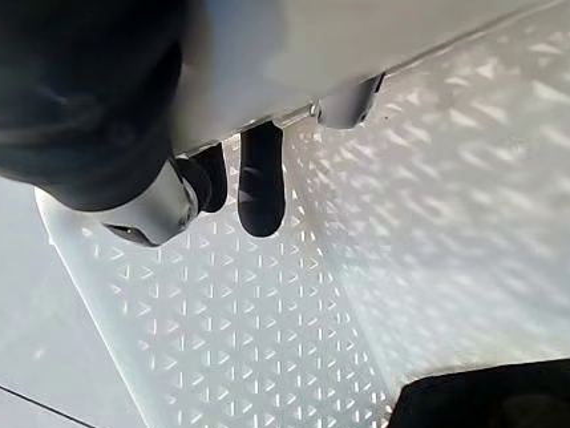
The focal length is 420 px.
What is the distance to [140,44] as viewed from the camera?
0.06 metres

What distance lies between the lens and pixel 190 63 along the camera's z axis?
7.6 cm

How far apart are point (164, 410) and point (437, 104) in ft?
0.54

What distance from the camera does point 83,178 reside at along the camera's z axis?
67 mm

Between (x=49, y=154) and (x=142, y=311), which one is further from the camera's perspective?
(x=142, y=311)

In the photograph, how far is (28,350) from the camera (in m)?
0.55

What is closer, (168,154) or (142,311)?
(168,154)

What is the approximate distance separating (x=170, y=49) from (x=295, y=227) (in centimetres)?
18.2

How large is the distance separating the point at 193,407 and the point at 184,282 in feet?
0.18

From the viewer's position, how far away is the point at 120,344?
0.17 meters

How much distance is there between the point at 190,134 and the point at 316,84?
0.03m

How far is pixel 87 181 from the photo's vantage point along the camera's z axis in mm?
68

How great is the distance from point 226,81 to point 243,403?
0.17m

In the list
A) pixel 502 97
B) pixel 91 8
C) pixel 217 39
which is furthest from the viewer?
pixel 502 97

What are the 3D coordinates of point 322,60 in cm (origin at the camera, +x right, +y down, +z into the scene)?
(0.6, -2.6, 7.2)

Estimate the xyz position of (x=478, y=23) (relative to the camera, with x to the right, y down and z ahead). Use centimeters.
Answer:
(2.8, -2.8, 6.5)

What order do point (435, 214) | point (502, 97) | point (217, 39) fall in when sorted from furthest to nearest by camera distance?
point (435, 214)
point (502, 97)
point (217, 39)

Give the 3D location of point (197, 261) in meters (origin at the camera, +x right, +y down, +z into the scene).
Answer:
(-0.042, 0.023, 0.196)

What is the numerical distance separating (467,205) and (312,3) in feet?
0.45

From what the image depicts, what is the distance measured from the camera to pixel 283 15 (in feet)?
0.22

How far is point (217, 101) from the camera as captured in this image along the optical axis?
82 mm

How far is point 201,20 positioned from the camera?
6.9cm

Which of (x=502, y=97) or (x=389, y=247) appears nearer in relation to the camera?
(x=502, y=97)
